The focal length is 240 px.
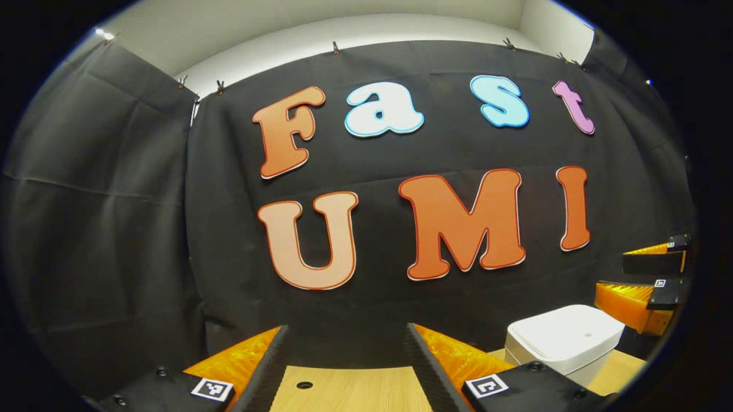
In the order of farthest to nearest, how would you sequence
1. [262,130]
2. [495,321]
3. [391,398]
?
[262,130] → [495,321] → [391,398]

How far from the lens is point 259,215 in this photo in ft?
2.156

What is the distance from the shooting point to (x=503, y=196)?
571 millimetres

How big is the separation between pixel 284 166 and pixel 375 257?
404 mm

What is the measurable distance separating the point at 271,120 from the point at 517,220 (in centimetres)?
83.9

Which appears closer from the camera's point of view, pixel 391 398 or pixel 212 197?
pixel 391 398

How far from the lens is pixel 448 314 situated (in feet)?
1.821

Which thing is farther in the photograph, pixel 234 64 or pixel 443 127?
pixel 234 64

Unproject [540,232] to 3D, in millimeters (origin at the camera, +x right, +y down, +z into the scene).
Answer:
(514, 69, 546)

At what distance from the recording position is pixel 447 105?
24.66 inches

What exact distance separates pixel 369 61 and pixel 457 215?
66.5cm

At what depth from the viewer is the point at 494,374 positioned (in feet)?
0.208

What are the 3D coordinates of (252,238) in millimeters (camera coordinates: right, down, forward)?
(-354, 111, 661)

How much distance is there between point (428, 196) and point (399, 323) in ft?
1.307

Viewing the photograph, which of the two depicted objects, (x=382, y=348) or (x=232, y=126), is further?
(x=232, y=126)

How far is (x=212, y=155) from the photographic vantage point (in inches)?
28.06

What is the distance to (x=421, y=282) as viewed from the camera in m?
0.574

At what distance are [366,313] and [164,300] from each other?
0.598 meters

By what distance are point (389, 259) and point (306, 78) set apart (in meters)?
0.752

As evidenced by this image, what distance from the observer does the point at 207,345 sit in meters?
0.454

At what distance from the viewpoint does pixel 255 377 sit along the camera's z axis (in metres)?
0.067

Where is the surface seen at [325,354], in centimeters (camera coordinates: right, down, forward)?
(-11.6, 51.1, 57.2)

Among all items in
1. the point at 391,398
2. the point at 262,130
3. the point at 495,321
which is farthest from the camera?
the point at 262,130
